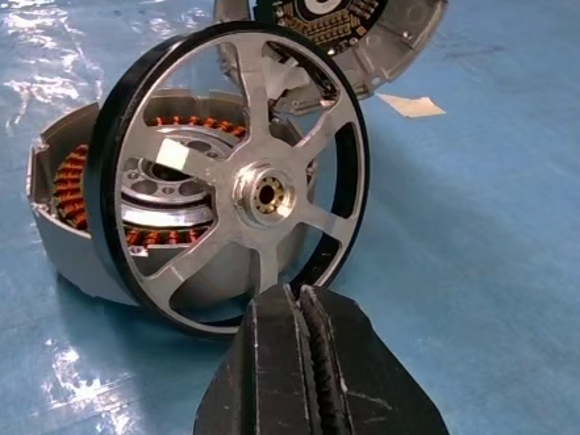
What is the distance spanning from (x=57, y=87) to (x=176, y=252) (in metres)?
0.19

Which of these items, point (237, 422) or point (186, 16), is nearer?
point (237, 422)

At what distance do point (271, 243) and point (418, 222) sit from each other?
87mm

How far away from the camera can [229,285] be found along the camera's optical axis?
14.8 cm

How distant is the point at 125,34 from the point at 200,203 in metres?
0.25

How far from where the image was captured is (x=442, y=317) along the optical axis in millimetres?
170

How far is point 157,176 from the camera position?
0.15 meters

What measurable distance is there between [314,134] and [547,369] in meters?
0.10

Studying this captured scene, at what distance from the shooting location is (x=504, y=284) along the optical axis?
0.612 feet

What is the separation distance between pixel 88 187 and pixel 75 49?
239 mm

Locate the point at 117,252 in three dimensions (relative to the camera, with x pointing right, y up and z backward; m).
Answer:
(-0.040, -0.008, -0.118)

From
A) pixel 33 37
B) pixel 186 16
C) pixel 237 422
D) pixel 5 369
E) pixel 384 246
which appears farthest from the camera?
pixel 186 16

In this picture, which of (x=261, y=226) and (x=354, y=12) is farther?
(x=354, y=12)

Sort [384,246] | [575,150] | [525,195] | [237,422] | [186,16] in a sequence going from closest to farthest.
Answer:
[237,422] → [384,246] → [525,195] → [575,150] → [186,16]

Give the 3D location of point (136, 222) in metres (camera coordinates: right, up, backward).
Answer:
(-0.042, -0.002, -0.139)

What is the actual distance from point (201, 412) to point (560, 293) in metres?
0.16

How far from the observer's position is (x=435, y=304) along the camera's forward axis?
17.4cm

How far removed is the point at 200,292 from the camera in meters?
0.14

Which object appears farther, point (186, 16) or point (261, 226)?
point (186, 16)

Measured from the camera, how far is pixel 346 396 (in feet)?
0.22

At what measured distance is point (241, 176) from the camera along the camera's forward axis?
5.23 inches

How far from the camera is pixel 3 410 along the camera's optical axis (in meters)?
0.12

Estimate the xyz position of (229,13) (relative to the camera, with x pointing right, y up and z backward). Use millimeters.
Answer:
(-24, 79, -205)
